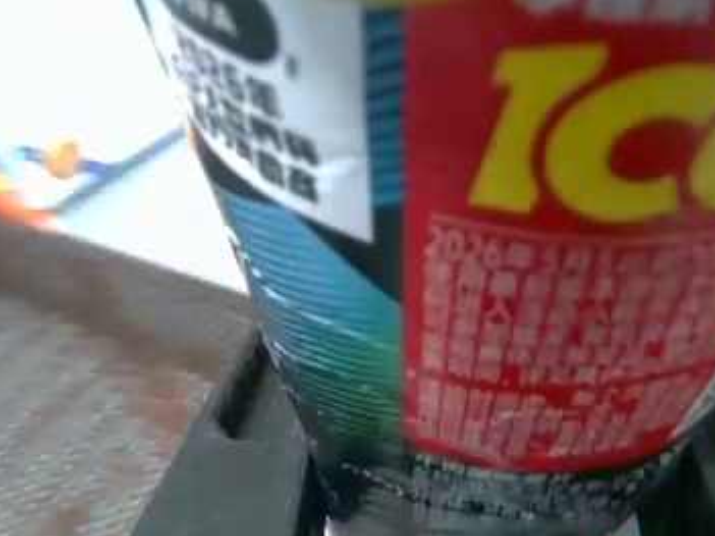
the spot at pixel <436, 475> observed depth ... 6.9 centimeters
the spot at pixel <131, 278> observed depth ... 58.2 centimeters
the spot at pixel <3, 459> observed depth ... 52.2 centimeters
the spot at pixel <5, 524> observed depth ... 48.7 centimeters
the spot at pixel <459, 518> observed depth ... 7.4 centimeters
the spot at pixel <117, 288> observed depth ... 59.4 centimeters
